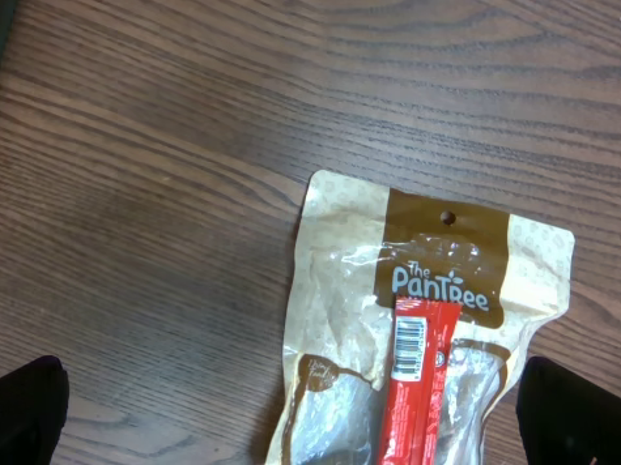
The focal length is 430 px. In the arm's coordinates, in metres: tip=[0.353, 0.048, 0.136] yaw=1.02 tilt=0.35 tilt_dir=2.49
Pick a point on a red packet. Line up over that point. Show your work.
Red packet: at (425, 316)
Going straight down, the gripper lands at: (275, 262)
Gap right in the image ≈ 0.076 m
Gap up in the image ≈ -0.022 m
Image right, in the arm's axes = (cos(yaw), sin(yaw)) = (cos(1.02), sin(1.02)) = (0.523, 0.852)
Image up, in the arm's axes = (-sin(yaw), cos(yaw)) = (-0.852, 0.523)
Move = gap right × image right + gap up × image up = 0.076 × (0.523, 0.852) + (-0.022) × (-0.852, 0.523) = (0.058, 0.053) m
Target = tip + move = (0.353, 0.048) + (0.058, 0.053) = (0.411, 0.101) m
Distance to move = √(0.058² + 0.053²) = 0.079 m
Lined up already (within 0.02 m)? 0.079 ≥ 0.02, so no
